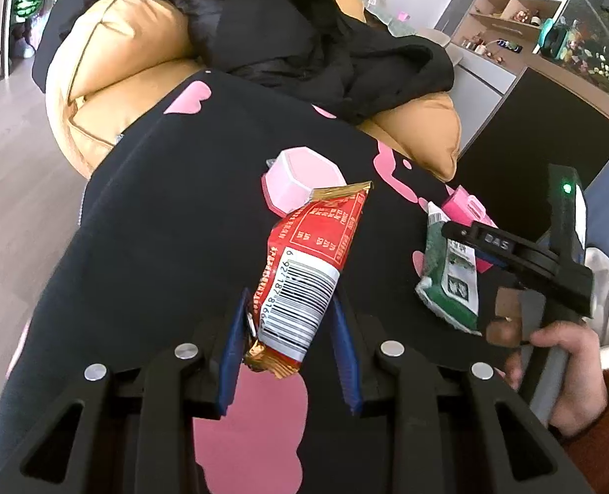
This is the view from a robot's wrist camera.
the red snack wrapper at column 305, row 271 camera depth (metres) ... 0.103
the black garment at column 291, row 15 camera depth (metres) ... 0.372
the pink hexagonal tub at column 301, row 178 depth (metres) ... 0.223
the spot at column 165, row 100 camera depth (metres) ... 0.276
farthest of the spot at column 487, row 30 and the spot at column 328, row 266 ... spot at column 487, row 30
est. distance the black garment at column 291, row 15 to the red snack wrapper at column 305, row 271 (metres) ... 0.456
